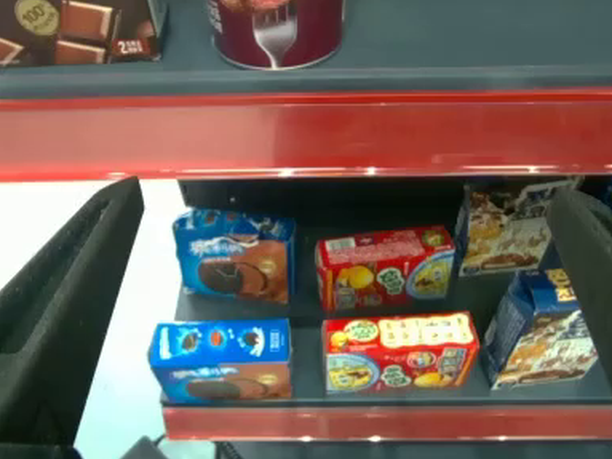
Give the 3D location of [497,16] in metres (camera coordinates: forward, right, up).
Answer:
(0.266, 0.098, 0.108)

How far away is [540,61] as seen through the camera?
23.9cm

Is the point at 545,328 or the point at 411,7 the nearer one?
the point at 411,7

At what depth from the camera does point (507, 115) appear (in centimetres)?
23.4

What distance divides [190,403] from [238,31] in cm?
45.5

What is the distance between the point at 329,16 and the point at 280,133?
5.6 cm

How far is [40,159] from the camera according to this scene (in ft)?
0.806

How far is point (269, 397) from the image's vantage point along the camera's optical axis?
22.19 inches

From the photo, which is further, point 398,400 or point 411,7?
point 398,400

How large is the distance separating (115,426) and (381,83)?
3.635 feet

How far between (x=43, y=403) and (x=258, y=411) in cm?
51.0

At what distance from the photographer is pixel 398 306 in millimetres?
638

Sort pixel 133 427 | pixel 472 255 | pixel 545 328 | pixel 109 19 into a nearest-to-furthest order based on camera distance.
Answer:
pixel 109 19 → pixel 545 328 → pixel 472 255 → pixel 133 427

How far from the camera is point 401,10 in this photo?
0.886ft

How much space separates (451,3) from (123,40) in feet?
0.547

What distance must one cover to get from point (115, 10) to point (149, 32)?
1.7 cm

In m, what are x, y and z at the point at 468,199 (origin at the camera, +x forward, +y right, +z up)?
(0.569, 0.177, 0.033)

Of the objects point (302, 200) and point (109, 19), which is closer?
point (109, 19)

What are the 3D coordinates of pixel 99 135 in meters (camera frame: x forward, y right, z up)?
(0.240, -0.095, 0.044)

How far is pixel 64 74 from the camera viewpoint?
9.39 inches

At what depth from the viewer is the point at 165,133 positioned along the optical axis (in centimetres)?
24.0

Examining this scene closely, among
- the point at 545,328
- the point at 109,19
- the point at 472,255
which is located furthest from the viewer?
the point at 472,255

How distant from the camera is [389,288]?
614 mm
